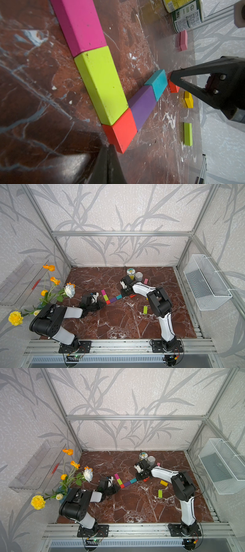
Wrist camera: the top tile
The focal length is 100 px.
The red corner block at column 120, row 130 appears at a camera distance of 9.5 centimeters.
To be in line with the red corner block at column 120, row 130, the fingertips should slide 1.2 centimeters right.
